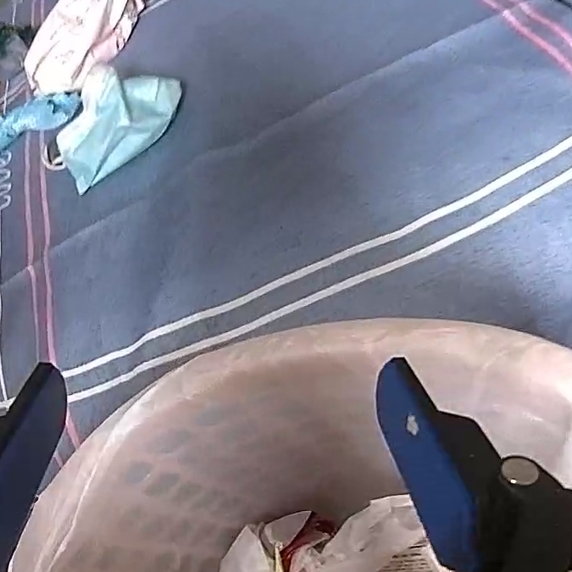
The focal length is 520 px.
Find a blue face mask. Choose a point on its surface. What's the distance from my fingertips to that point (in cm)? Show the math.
Where the fingertips would meet: pixel (231, 379), depth ≈ 12.9 cm
Blue face mask: pixel (122, 118), depth ≈ 30.4 cm
Ahead = object depth - fingertip depth = 30.4 - 12.9 = 17.5 cm
Right of the fingertips ≈ -6.4 cm
Down from the fingertips ≈ -10.7 cm
Straight-line distance = √(ahead² + right² + down²) = √(17.5² + (-6.4)² + (-10.7)²) = 21.5 cm
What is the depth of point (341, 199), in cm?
24.8
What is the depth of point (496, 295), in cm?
20.5
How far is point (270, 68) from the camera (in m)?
0.316
